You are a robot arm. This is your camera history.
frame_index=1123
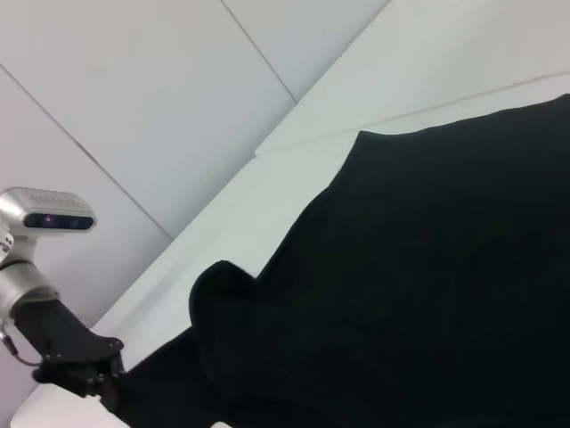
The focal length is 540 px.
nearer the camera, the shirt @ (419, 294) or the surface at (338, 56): The shirt @ (419, 294)
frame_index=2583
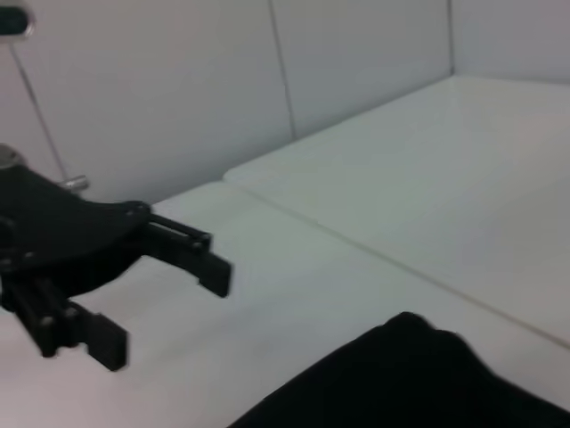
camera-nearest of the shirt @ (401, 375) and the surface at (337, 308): The shirt @ (401, 375)
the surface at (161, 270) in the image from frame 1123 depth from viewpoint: 0.866 metres
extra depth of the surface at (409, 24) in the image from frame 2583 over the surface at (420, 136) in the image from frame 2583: 0.159 metres
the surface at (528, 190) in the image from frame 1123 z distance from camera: 0.418 metres
